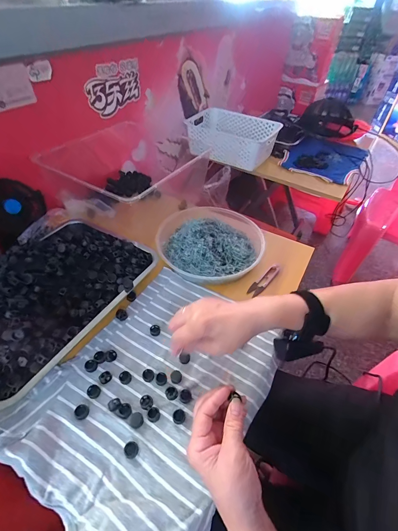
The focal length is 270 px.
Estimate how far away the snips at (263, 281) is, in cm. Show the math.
Endpoints: (247, 294), (277, 265)
Real span ≈ 8.4 cm
Span in pixels = √((277 − 247)² + (294 − 265)²) = 42 px
Depth = focal length × real span / span in pixels = 270 × 8.4 / 42 = 54.0 cm
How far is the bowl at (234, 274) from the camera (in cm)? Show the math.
Endpoints: (155, 244), (265, 244)
Real span ≈ 23.4 cm
Span in pixels = 265 − 155 = 110 px
Depth = focal length × real span / span in pixels = 270 × 23.4 / 110 = 57.4 cm
